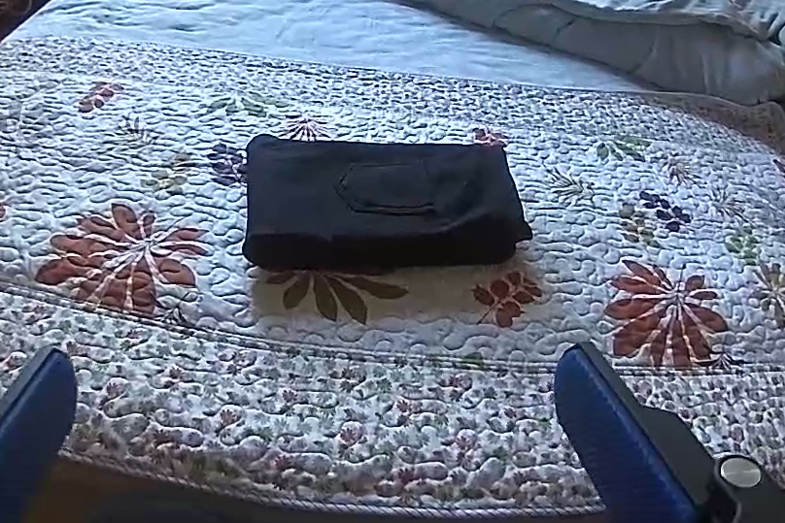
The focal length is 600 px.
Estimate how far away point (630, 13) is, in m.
1.08
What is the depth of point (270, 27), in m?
1.22
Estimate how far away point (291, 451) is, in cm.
44.9
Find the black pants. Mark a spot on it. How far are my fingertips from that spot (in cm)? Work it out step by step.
Where the fingertips would meet: at (313, 332), depth ≈ 13.1 cm
Black pants: at (380, 203), depth ≈ 65.4 cm
Ahead = object depth - fingertip depth = 65.4 - 13.1 = 52.3 cm
Right of the fingertips ≈ 7.3 cm
Down from the fingertips ≈ -0.7 cm
Distance = √(ahead² + right² + down²) = √(52.3² + 7.3² + (-0.7)²) = 52.8 cm
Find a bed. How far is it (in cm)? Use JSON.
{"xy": [220, 450], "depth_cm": 43.8}
